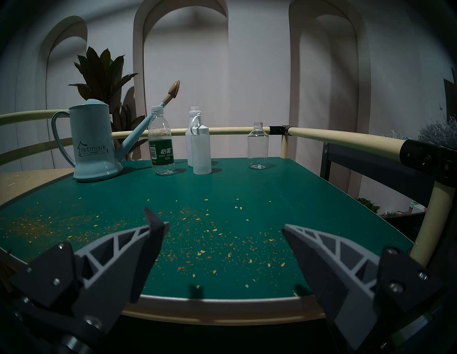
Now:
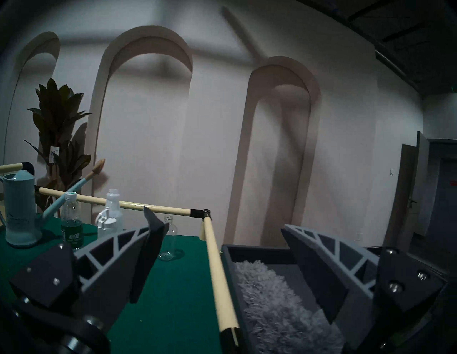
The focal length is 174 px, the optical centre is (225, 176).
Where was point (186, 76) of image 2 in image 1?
[220, 21]
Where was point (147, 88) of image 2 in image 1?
[183, 42]
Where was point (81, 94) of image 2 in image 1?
[123, 57]
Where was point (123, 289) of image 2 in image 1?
on the gripper
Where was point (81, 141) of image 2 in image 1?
[132, 105]
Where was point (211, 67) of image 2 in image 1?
[246, 5]
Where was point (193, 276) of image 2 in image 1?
[296, 174]
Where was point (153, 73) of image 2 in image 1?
[187, 26]
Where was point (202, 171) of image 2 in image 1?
[255, 114]
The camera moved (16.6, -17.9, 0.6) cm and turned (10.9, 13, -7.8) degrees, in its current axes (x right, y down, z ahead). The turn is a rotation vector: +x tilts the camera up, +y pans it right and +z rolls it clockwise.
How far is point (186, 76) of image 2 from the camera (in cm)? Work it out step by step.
In image 1: (220, 21)
Lens distortion: too large to triangulate
Depth ≈ 159.8 cm
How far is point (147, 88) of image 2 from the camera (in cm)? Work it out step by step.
In image 1: (183, 42)
Lens distortion: too large to triangulate
Depth ≈ 153.8 cm
